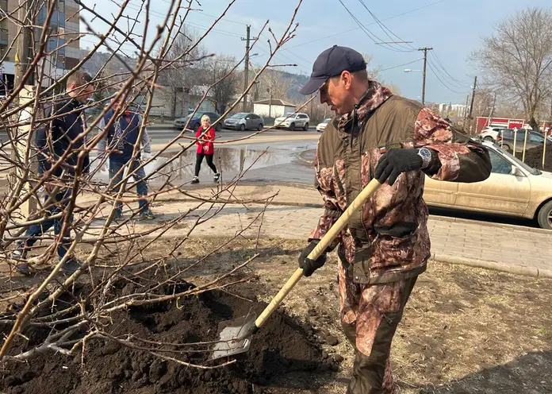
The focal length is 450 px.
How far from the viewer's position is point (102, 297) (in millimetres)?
2119

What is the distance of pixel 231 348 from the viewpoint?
282cm

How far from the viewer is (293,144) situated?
1056 inches

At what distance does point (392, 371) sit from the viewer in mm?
3193

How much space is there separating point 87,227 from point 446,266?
4.70 meters

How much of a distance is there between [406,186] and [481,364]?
1.89m

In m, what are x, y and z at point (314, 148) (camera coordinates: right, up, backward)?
(2.11, 2.68, -24.67)

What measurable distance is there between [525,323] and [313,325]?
75.2 inches

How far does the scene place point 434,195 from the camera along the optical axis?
8.47m

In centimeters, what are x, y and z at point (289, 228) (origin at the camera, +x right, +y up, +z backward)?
(20, -47, -679)

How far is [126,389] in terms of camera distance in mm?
2666

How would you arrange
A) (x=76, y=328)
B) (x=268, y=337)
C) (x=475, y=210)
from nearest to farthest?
1. (x=76, y=328)
2. (x=268, y=337)
3. (x=475, y=210)

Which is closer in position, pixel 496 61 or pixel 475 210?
pixel 475 210

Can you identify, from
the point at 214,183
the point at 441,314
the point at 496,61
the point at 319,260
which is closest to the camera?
the point at 319,260

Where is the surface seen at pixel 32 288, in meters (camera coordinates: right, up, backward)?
(-1.16, -0.43, -2.13)

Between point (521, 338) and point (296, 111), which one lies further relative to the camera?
point (521, 338)

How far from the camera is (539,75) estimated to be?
112ft

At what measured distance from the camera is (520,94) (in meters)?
35.5

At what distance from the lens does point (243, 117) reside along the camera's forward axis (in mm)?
36281

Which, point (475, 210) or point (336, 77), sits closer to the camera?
point (336, 77)

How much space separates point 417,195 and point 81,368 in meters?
2.24

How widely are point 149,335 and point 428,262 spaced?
355cm

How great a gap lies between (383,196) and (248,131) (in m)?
36.1
